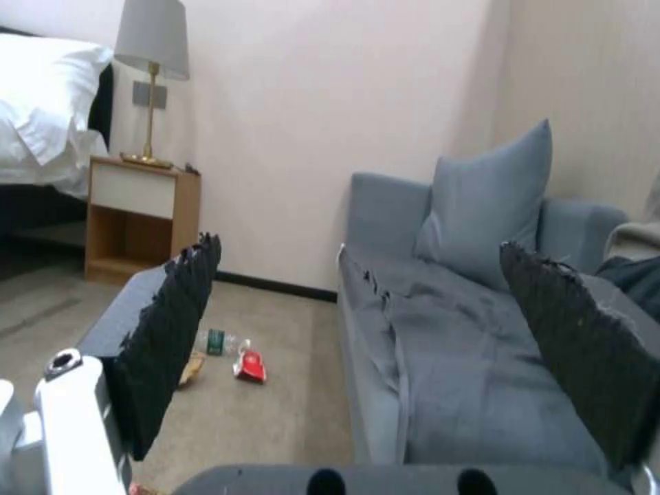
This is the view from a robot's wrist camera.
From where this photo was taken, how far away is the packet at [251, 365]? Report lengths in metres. 1.097
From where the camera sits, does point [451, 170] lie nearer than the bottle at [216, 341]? no
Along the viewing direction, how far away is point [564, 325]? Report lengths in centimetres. 9.1
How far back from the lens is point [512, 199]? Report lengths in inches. 47.9
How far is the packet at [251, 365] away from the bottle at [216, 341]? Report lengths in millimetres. 165
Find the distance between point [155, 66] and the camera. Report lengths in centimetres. 154.3
